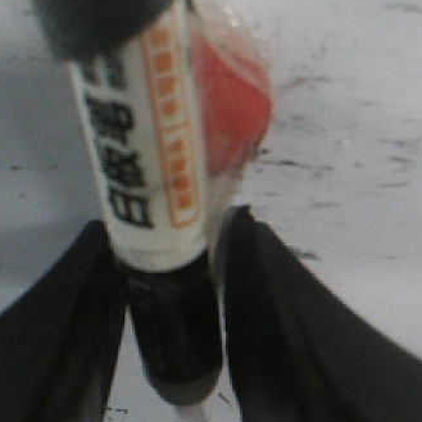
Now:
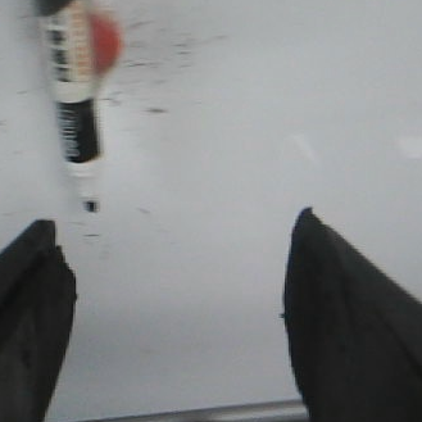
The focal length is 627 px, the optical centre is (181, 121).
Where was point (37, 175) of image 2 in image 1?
hidden
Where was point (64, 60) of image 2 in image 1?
[139, 178]
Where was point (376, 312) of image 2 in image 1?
on the gripper
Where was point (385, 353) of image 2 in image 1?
on the gripper
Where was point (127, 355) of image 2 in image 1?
out of view
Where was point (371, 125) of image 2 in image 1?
out of view
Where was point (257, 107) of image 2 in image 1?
out of view
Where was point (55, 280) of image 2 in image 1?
on the gripper
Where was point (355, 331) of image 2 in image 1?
on the gripper
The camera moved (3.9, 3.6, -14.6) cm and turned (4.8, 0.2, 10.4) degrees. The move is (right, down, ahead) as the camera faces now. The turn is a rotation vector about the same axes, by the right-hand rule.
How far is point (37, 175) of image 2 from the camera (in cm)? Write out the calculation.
Same point in image 1: hidden, so can't triangulate
Depth ~ 28.7 cm
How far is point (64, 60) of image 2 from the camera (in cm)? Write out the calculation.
Same point in image 1: (139, 178)
Lens distortion: small
With the camera's turn undone = (139, 178) rotated by (-4.8, -0.2, -10.4) degrees = (152, 238)
Parallax in y = 238 - 60 = 178 px
Pixels from centre = 238 - 121 = 117 px
Depth = (focal length * move down - pixels from centre * move ahead) / parallax = (627 * 3.6 - 117 * (-14.6)) / 178 = (2257.2 - (-1708.2)) / 178 = 3965.4 / 178 = 22.3 cm
